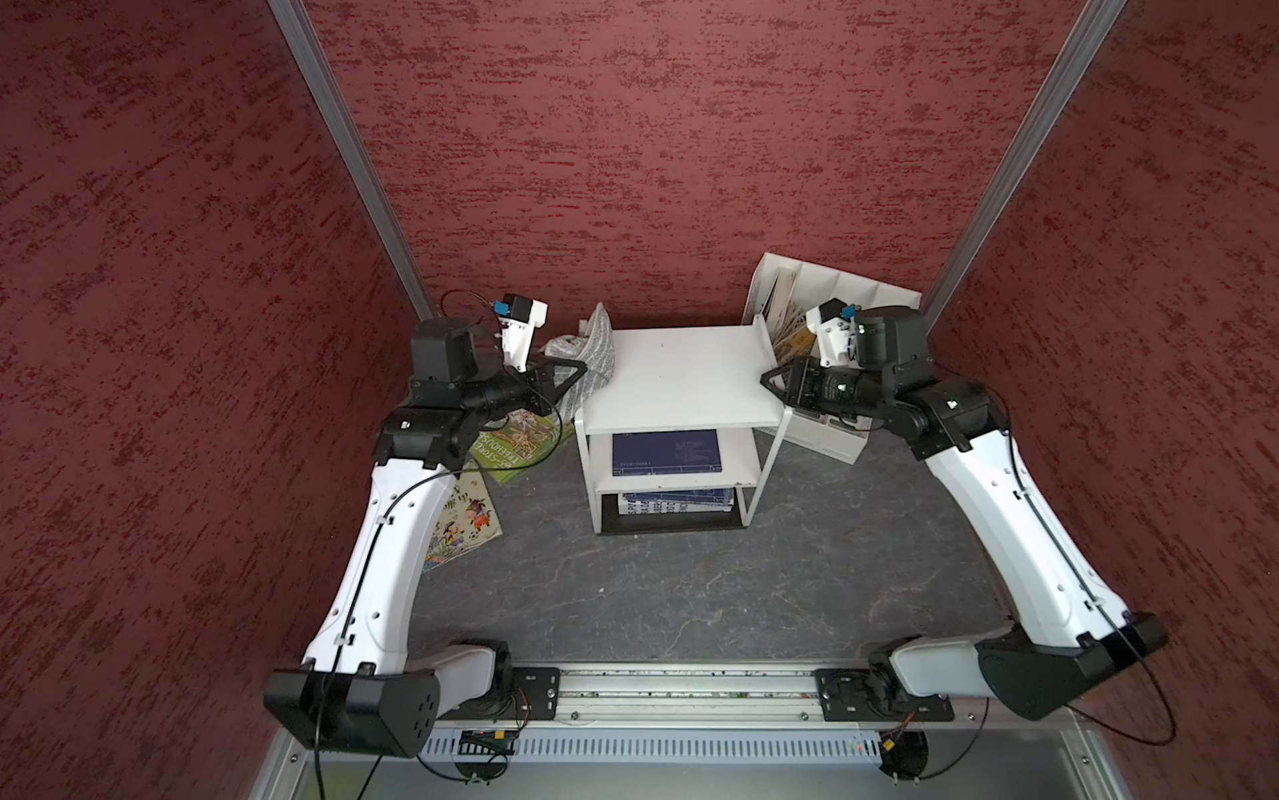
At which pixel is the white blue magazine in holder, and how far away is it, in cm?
(774, 278), 103.8 cm
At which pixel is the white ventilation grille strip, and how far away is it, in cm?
(441, 746), 71.5 cm
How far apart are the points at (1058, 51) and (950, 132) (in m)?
0.167
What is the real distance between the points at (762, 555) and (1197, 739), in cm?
57.7
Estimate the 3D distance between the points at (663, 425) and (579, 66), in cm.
59.6
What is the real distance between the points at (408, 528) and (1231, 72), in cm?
104.2
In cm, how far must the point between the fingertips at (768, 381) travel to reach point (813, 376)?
10.5
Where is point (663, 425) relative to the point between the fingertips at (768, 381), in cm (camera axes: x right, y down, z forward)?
-15.3, 6.2, -4.0
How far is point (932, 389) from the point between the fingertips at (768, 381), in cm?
24.9
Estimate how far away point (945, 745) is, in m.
0.717
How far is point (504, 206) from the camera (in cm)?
96.1
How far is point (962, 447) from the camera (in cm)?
44.3
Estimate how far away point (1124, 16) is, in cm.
70.0
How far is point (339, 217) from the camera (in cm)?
85.5
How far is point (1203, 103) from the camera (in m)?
0.598
